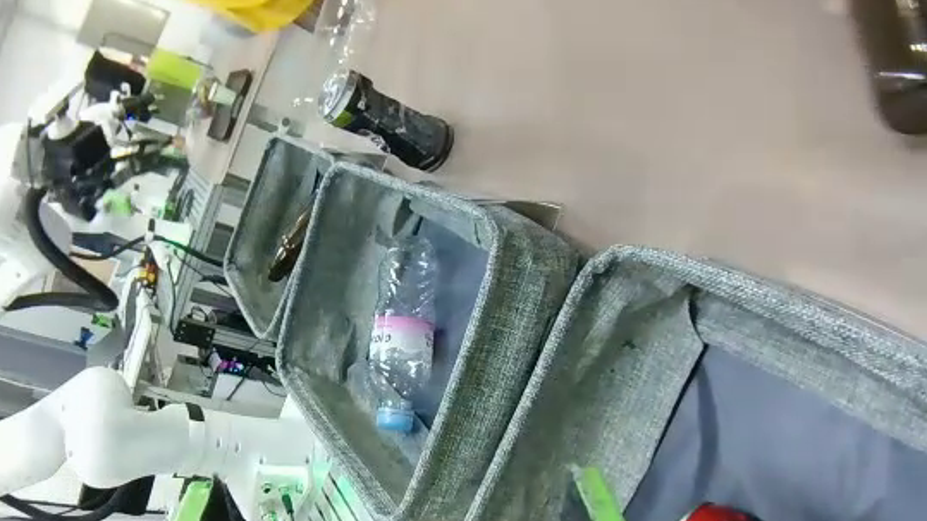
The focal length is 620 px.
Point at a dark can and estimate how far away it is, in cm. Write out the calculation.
Position in the image: (415, 136)
Endpoints: (324, 87), (447, 153)
Size in the image = √((447 - 324)² + (153 - 87)²) = 140 px
Real size ≈ 13.9 cm
Distance from the camera = focal length × real size / size in the image = 620 × 13.9 / 140 = 61.6 cm
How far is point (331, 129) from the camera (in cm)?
92.1
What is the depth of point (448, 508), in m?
0.403
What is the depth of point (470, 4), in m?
0.640
